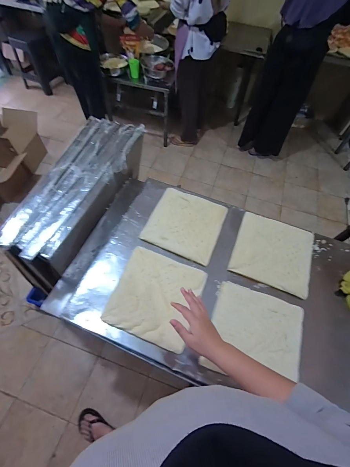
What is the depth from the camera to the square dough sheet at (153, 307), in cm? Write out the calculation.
Edge pixels: (102, 312), (184, 345)
Physical size across the view ~ 26.4 cm
Size in the image = sqrt((184 - 102)**2 + (345 - 312)**2) = 88 px
Focal length ~ 220 px
Distance from the camera = focal length * physical size / size in the image = 220 * 26.4 / 88 = 66.0 cm
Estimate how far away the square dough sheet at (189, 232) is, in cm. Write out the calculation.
Edge pixels: (152, 211), (217, 239)
Physical size across the view ~ 25.5 cm
Size in the image = sqrt((217 - 152)**2 + (239 - 211)**2) = 71 px
Distance from the camera = focal length * physical size / size in the image = 220 * 25.5 / 71 = 79.0 cm
